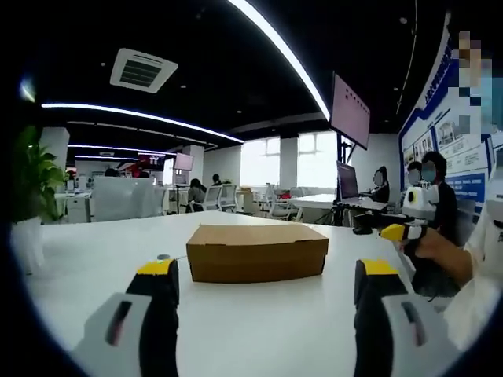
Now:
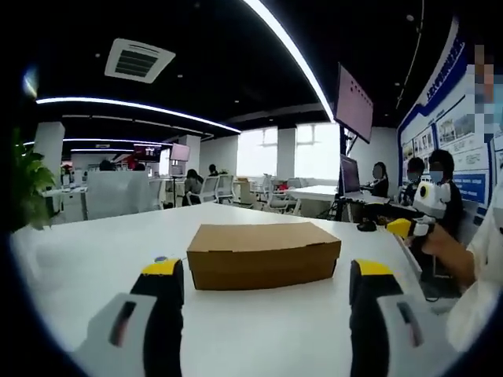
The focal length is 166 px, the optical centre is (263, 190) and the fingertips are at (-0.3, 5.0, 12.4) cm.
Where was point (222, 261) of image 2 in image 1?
[218, 255]
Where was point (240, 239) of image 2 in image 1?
[236, 236]
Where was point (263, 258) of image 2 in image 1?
[255, 252]
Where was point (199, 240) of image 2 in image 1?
[197, 237]
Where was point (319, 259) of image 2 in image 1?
[308, 255]
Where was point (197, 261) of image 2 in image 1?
[195, 254]
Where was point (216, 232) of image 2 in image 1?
[214, 230]
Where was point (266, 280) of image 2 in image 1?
[260, 274]
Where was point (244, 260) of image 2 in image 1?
[238, 254]
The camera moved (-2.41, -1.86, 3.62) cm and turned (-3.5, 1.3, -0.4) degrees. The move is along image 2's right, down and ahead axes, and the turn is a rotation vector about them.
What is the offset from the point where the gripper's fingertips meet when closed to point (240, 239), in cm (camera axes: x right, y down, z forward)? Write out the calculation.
Match in image 1: (236, 236)
Lens distortion: small
Without the rotation = (236, 236) rotated by (3.5, -1.3, 0.4) degrees = (232, 225)
Parallax in y = 225 - 239 = -14 px
Pixels from centre = 225 - 190 = 35 px
Depth = (focal length * move down - pixels from centre * move ahead) / parallax = (166 * (-1.86) - 35 * 3.62) / (-14) = (-308.76 - 126.7) / (-14) = -435.46 / (-14) = 31.1 cm
Right of the camera: about -4.5 cm
Down from the camera: about 9.6 cm
Offset = (right, down, depth) - fingertips = (-4.5, 9.6, 31.1) - (-0.3, 5.0, 12.4) = (-4.2, 4.6, 18.7) cm
Between the fingers? no
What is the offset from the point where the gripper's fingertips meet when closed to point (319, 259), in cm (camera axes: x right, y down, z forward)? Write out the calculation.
Match in image 1: (308, 255)
Lens distortion: too large to triangulate
Estimated depth: about 29.7 cm
Right of the camera: about 11.1 cm
Down from the camera: about 13.8 cm
Offset = (right, down, depth) - fingertips = (11.1, 13.8, 29.7) - (-0.3, 5.0, 12.4) = (11.4, 8.8, 17.3) cm
Between the fingers? no
